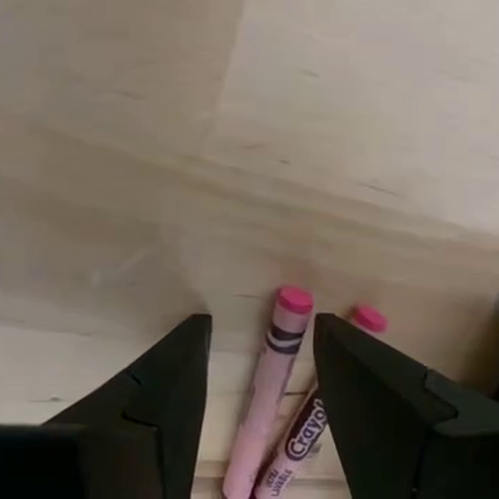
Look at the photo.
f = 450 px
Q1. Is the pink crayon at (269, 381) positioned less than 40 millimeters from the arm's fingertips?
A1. Yes.

